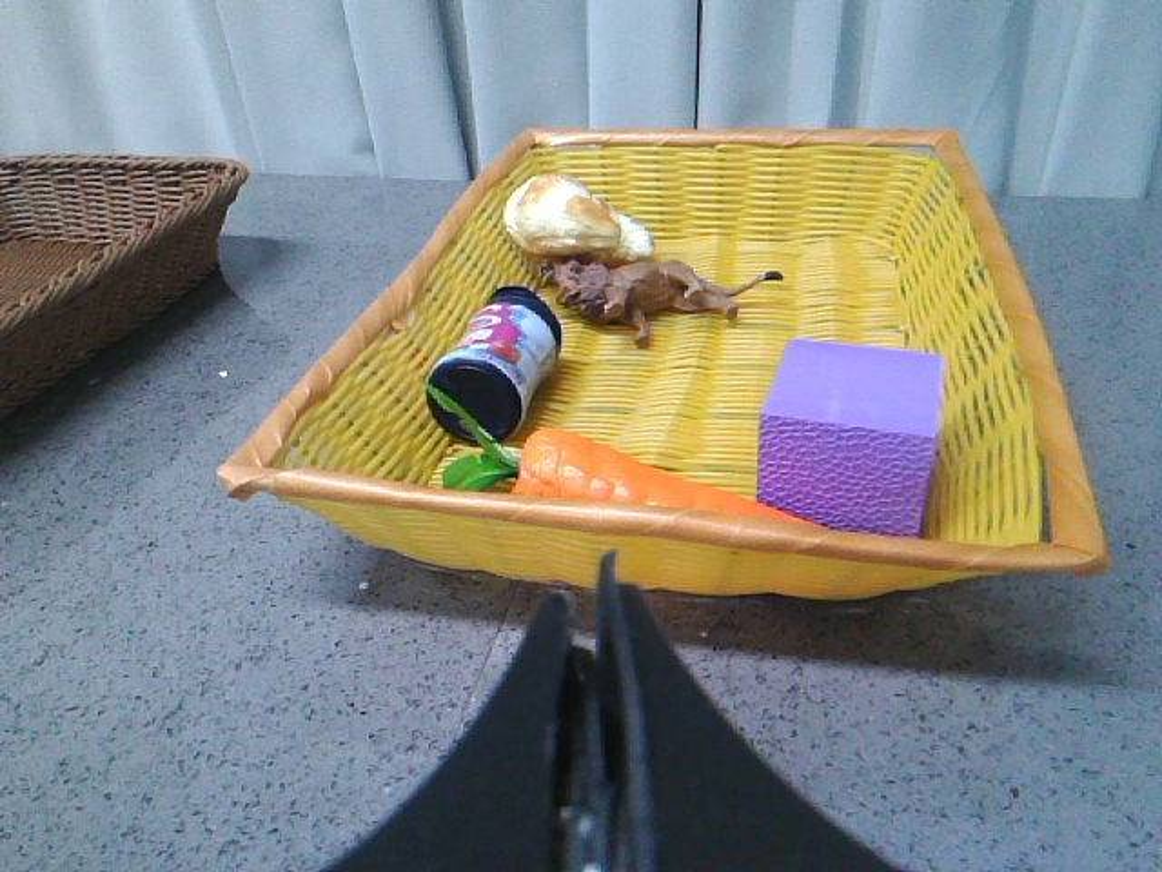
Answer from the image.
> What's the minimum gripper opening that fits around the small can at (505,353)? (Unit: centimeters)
Around 4.3 cm across.
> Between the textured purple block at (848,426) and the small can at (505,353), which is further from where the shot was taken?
It's the small can.
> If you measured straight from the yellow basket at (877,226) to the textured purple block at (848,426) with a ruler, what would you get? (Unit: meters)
That's roughly 0.308 m.
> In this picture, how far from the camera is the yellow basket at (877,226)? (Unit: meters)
It's 0.579 m away.
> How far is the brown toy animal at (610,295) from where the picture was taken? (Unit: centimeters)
Estimated at 49.3 cm.
